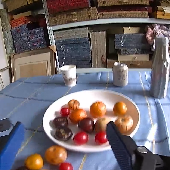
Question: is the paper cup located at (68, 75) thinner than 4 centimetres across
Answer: No

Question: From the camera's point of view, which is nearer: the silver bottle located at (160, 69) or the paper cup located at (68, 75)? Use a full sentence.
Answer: Between the paper cup located at (68, 75) and the silver bottle located at (160, 69), the nearer to the camera turns out to be the silver bottle.

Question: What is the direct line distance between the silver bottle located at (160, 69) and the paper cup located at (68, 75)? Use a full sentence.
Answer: The Euclidean distance from the silver bottle located at (160, 69) to the paper cup located at (68, 75) measures 37.7 centimetres.

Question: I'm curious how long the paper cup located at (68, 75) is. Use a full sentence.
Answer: The longest measurement of the paper cup located at (68, 75) is around 10.6 centimetres.

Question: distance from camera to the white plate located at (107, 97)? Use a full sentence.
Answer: In this image, the depth of the white plate located at (107, 97) is roughly 41.8 centimetres.

